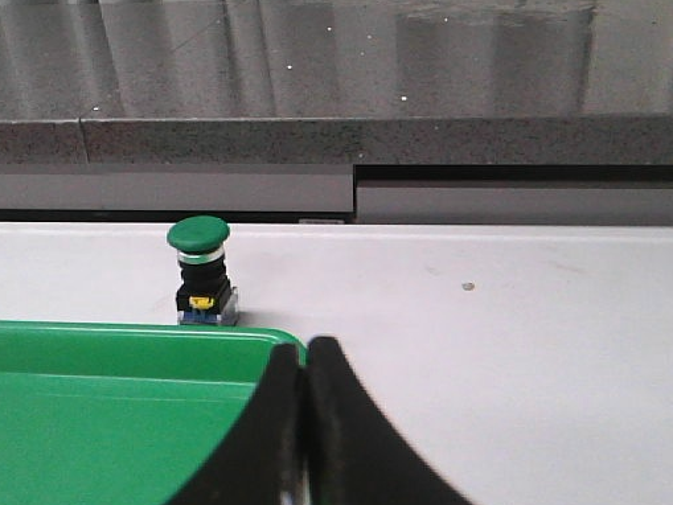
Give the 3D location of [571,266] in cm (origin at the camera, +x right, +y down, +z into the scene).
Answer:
(17.4, 1.0, 49.7)

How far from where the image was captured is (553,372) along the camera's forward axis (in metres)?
0.396

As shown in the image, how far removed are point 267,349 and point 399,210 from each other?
0.222m

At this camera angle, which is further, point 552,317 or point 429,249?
point 429,249

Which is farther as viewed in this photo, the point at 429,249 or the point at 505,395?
the point at 429,249

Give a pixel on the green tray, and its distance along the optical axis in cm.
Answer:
[39, 440], 34.9 cm

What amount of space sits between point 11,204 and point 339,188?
300 millimetres

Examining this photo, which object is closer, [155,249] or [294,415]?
[294,415]

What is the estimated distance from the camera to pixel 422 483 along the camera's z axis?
0.073 metres

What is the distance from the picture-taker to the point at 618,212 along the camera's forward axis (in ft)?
1.800

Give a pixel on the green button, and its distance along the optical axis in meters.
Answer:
(202,271), 0.395 meters

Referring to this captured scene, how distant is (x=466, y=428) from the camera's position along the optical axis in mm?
358

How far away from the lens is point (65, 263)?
20.12 inches

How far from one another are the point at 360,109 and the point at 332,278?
144 millimetres

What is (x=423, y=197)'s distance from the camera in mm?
553

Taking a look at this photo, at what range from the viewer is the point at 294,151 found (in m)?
0.522

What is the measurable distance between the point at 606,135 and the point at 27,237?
0.477 metres

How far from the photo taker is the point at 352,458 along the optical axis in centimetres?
7.7

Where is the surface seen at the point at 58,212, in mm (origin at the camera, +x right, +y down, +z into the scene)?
(-254, -37, 583)
